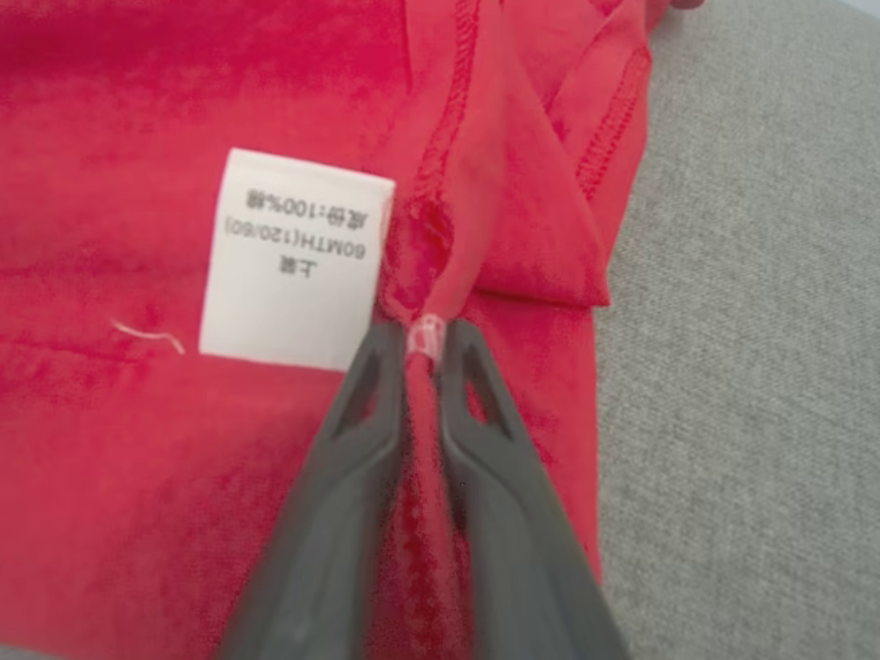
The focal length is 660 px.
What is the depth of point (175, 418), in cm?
10.4
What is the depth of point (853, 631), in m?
0.11
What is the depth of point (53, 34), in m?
0.12
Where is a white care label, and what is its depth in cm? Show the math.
Location: (303, 210)
Endpoints: (276, 363), (311, 163)
Span in the image = sqrt((311 - 276)^2 + (363 - 163)^2) = 203 px
Actual span: about 3.3 cm
Depth = focal length * actual span / span in the image = 660 * 3.3 / 203 = 10.7 cm
